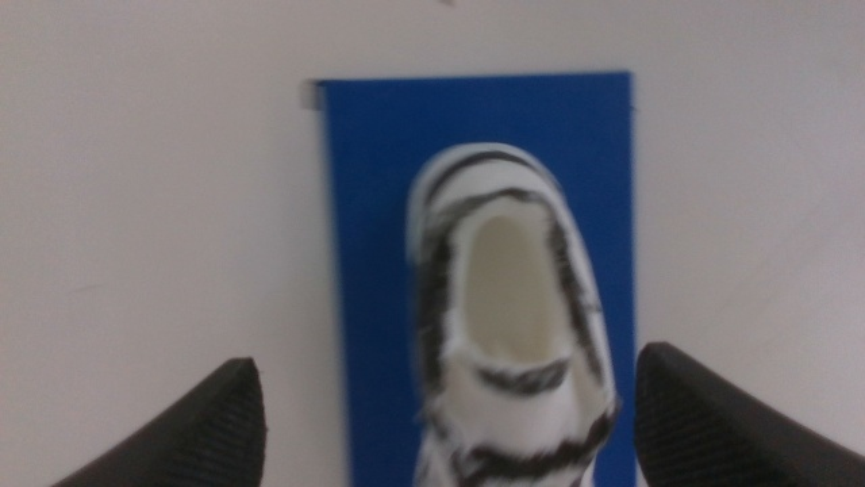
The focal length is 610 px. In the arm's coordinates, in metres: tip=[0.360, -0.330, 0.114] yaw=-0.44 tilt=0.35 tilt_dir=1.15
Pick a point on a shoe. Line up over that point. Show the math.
Shoe: pixel (521, 403)
Where the gripper would land: (451, 376)
Gap right in the picture ≈ 0.015 m
Gap up in the picture ≈ -0.006 m
Picture right, in the arm's axes = (cos(yaw), sin(yaw)) = (cos(-0.44), sin(-0.44)) = (0.905, -0.426)
Picture up, in the arm's axes = (-sin(yaw), cos(yaw)) = (0.426, 0.905)
Move = gap right × picture right + gap up × picture up = 0.015 × (0.905, -0.426) + (-0.006) × (0.426, 0.905) = (0.011, -0.012) m
New position = tip + move = (0.360, -0.330) + (0.011, -0.012) = (0.371, -0.342) m
Distance to move = √(0.011² + (-0.012)²) = 0.016 m
Lined up already (within 0.02 m)? 0.016 < 0.02, so yes
